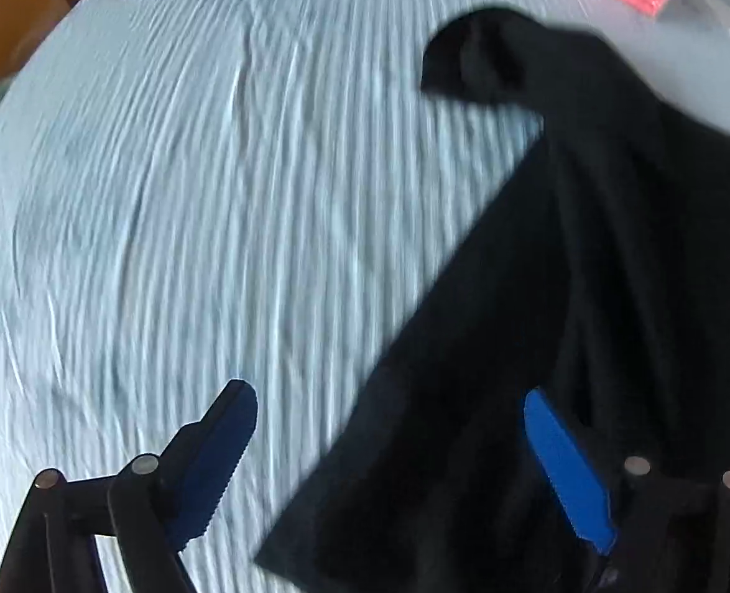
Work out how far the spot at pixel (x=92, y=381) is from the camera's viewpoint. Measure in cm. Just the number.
16.6
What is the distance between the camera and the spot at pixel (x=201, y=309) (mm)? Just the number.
171
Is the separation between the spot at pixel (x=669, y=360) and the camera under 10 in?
Yes.
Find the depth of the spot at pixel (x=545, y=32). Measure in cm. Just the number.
15.2
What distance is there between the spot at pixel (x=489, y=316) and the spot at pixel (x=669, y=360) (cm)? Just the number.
9.3
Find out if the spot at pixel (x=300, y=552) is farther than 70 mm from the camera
Yes.
